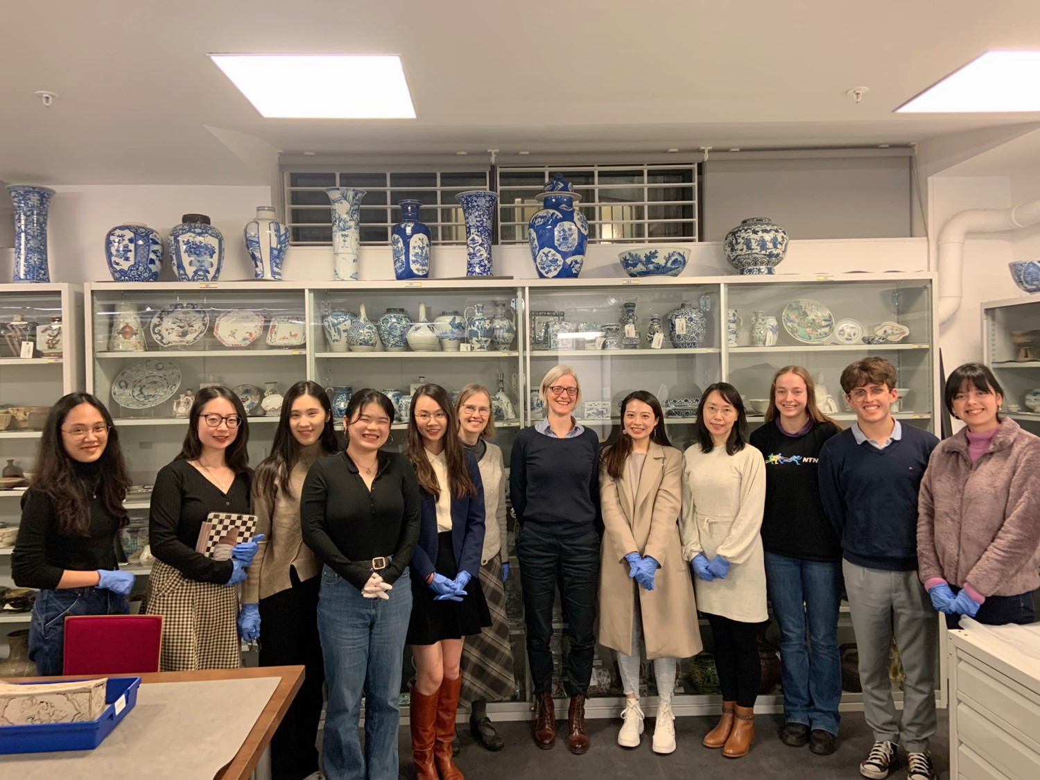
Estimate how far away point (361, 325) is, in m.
3.463
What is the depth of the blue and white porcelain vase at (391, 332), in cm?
349.2
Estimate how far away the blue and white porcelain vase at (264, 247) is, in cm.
342.0
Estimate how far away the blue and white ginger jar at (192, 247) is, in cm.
336.7
